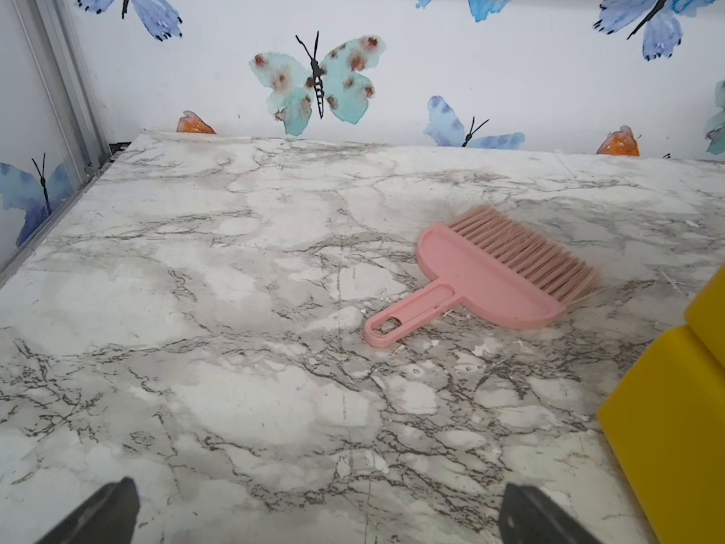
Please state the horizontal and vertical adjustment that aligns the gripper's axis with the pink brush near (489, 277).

Shift 12.8 centimetres to the right and 4.4 centimetres down.

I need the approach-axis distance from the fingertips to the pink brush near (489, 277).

19.7 centimetres from the fingertips.

